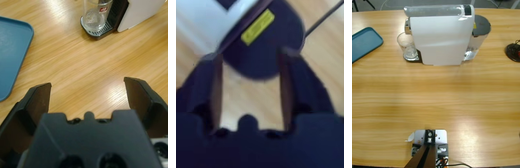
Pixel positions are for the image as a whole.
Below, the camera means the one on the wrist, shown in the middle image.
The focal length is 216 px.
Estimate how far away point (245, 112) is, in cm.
39.8
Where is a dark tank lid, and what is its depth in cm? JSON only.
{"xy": [262, 35], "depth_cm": 24.3}
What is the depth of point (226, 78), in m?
0.399
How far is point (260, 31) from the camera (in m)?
0.243
